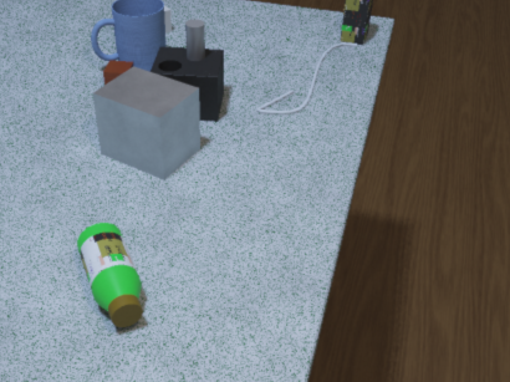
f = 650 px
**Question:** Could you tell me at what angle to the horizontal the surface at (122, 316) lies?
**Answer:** 90 deg

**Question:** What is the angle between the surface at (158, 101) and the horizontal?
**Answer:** 0 deg

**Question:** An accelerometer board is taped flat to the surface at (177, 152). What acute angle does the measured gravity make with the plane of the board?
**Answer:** 0 deg

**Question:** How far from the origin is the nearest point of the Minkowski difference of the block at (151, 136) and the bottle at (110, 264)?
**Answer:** 12.7 centimeters

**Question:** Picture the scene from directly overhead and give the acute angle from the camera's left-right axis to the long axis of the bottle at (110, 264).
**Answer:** 66 deg

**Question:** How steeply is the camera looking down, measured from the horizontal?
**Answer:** 39 deg

